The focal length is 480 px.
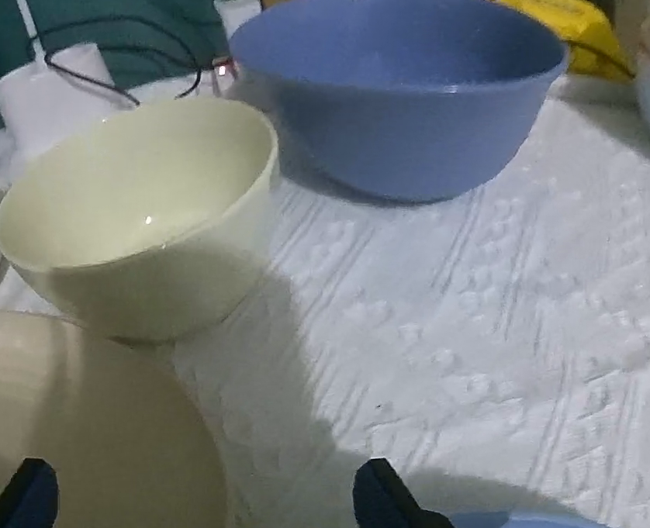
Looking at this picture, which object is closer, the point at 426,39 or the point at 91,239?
the point at 91,239

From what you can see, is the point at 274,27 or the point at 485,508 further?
the point at 274,27

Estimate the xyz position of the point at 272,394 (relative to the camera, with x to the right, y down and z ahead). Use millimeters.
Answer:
(-19, 48, 171)

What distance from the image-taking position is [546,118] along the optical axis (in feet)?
0.989

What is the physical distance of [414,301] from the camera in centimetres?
19.8

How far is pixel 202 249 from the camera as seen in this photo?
0.469 feet

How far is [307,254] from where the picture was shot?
8.75 inches

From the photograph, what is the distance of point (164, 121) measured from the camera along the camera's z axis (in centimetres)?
21.3

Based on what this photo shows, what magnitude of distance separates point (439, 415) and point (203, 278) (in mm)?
95

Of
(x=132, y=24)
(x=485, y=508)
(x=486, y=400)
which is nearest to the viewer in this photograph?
(x=485, y=508)

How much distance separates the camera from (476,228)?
22.8 centimetres

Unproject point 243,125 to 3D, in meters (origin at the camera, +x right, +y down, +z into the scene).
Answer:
(-0.033, -0.061, 0.200)

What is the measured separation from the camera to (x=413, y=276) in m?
0.208

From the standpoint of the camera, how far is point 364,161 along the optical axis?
204mm

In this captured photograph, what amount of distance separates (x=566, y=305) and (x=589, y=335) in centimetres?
1.7

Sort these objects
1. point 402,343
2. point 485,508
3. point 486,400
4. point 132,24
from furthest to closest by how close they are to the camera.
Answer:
point 132,24
point 402,343
point 486,400
point 485,508

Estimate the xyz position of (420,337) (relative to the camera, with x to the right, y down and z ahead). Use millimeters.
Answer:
(38, 28, 185)

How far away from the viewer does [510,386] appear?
0.166 metres

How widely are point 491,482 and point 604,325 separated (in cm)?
9.0

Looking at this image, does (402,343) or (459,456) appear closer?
(459,456)

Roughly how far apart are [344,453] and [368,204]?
132 mm

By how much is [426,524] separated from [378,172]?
0.509 ft

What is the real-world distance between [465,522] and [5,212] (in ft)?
0.645
